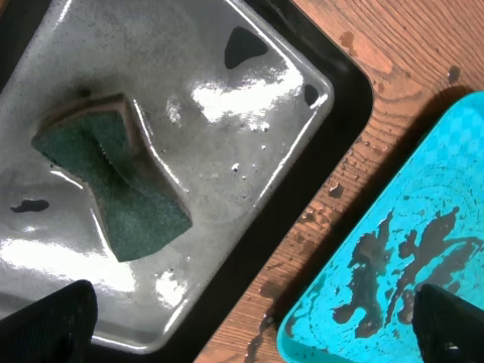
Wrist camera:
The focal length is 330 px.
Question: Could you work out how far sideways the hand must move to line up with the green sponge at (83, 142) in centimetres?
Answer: Left: 8.8 cm

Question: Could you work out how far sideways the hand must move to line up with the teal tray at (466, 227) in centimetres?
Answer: Right: 22.1 cm

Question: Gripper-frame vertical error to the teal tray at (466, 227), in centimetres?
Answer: Down: 11.9 cm

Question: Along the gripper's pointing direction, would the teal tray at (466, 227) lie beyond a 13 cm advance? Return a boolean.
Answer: True

